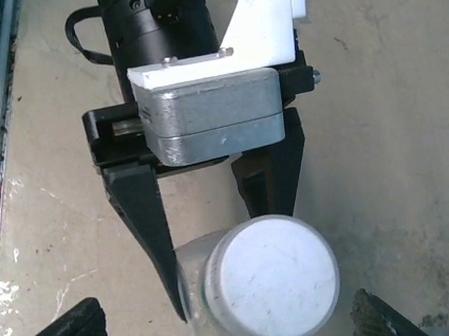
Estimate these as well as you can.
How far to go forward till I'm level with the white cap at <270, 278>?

Approx. 2.5 cm

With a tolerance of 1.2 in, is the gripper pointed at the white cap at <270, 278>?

Yes

